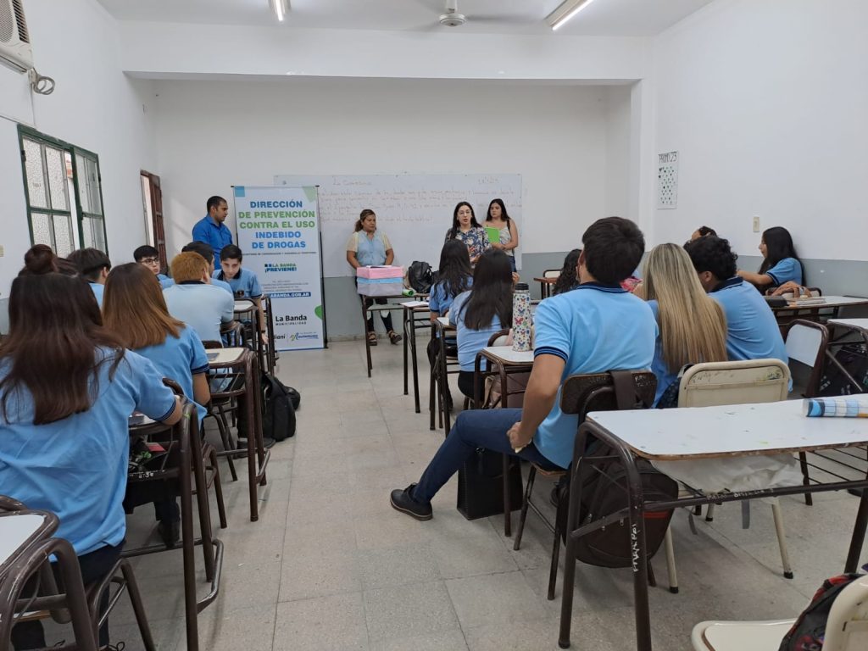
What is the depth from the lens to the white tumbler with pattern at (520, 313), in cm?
251.6
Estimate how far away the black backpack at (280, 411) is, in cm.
334.2
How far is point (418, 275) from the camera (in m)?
6.113
